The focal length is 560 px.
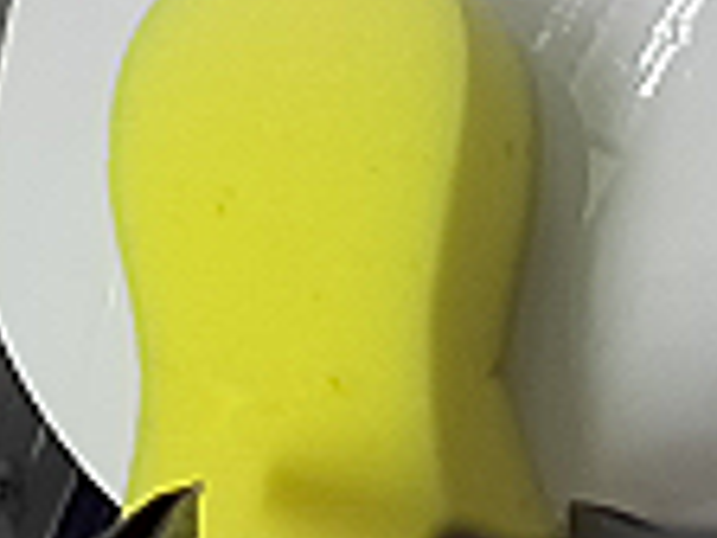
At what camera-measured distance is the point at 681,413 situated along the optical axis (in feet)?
0.484

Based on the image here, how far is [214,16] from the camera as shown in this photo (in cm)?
14.6

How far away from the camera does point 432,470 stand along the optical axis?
11.9cm

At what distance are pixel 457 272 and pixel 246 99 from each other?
6.8cm

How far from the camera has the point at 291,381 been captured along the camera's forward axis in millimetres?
133

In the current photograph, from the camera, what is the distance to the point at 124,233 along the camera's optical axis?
16.5cm

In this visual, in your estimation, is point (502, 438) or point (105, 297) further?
point (105, 297)

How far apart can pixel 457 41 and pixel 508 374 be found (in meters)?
0.094

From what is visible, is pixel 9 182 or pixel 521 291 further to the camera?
pixel 9 182

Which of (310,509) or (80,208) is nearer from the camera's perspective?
(310,509)

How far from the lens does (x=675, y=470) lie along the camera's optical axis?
148 mm

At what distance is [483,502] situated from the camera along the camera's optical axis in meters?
0.131

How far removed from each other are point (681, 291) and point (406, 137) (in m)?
0.081

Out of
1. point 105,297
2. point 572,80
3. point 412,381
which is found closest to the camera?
point 412,381

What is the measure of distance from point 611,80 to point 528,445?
0.100 m

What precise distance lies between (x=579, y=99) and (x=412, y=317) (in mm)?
83

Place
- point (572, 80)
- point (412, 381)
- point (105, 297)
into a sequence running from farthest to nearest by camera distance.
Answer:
point (105, 297)
point (572, 80)
point (412, 381)

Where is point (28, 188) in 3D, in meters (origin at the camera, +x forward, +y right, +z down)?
(0.330, -0.209, -0.051)

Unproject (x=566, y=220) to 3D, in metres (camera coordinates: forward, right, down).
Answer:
(0.161, 0.055, -0.013)

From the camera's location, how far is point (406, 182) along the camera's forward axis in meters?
0.120

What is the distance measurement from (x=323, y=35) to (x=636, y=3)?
0.081 meters

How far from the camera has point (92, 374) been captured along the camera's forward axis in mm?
295

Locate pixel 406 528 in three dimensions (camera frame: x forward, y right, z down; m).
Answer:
(0.119, 0.010, 0.054)
